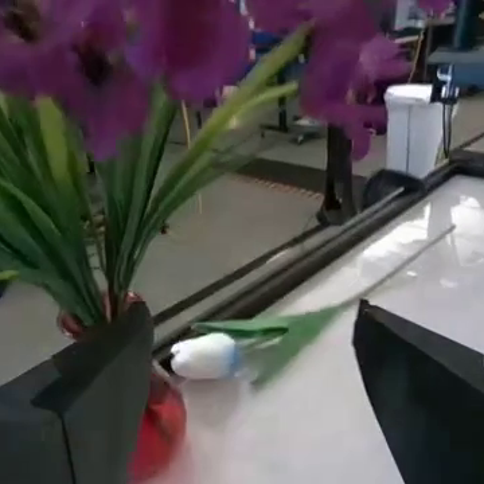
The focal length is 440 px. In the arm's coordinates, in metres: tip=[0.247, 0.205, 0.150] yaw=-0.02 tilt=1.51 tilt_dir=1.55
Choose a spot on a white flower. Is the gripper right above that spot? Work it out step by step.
White flower: at (206, 356)
Where the gripper would land: below the image
Offset right in the image ≈ -0.027 m
Offset up in the image ≈ 0.152 m
Image right, in the arm's axes = (cos(yaw), sin(yaw)) = (cos(-0.02), sin(-0.02)) = (1.000, -0.020)
Image up, in the arm's axes = (-sin(yaw), cos(yaw)) = (0.020, 1.000)
Move = offset right × image right + offset up × image up = -0.027 × (1.000, -0.020) + 0.152 × (0.020, 1.000) = (-0.024, 0.153) m
Goal = tip + move = (0.247, 0.205) + (-0.024, 0.153) = (0.223, 0.358) m
Length of the move = √((-0.024)² + 0.153²) = 0.155 m
Lined up (within 0.02 m)? 0.155 ≥ 0.02, so no
